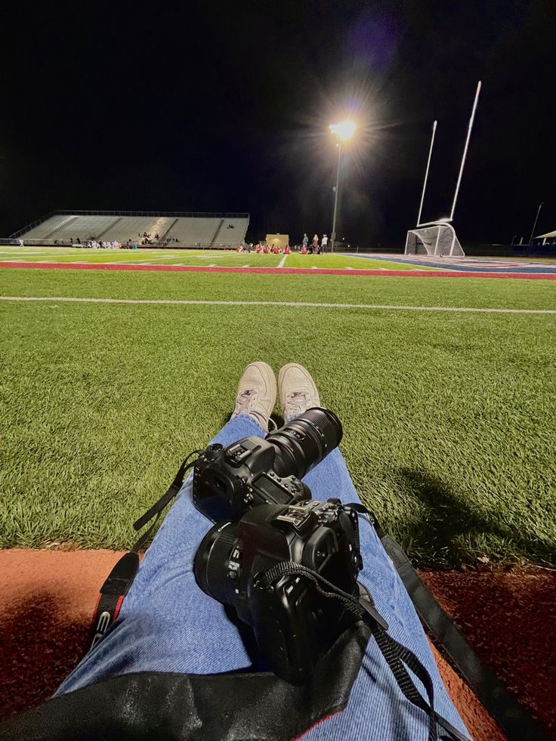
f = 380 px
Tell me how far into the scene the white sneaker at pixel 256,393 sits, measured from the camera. ~81.4 centimeters
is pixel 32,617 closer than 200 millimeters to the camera no
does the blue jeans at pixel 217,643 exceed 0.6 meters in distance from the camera no
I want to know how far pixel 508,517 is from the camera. ~56.7 centimeters
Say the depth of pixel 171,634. ~36.6 centimeters
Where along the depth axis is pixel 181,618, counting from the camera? ~38.0 centimeters
